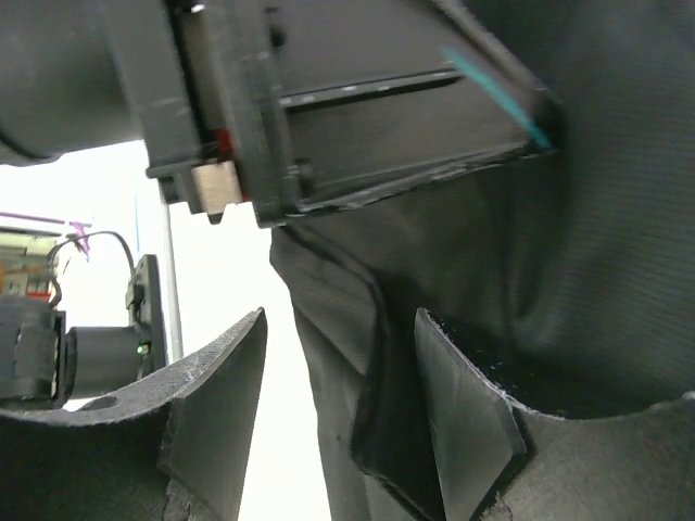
* **the spot at pixel [514, 211] camera distance:** 133 millimeters
* **the spot at pixel [440, 315]/the spot at pixel [130, 24] closer to camera:** The spot at pixel [130, 24]
* **the spot at pixel [331, 301] depth (from camera):** 177 millimeters
* **z offset the spot at pixel [363, 255] from the spot at pixel [567, 237]:** 54 millimeters
* **distance between the spot at pixel [130, 24] and the spot at pixel [331, 301]:** 123 millimeters
